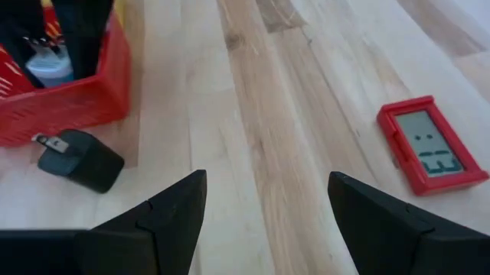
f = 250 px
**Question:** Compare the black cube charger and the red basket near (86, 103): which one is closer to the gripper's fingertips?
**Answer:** black cube charger

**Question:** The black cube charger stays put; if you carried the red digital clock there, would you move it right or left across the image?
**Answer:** left

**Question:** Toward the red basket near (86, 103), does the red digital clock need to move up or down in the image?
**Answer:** up

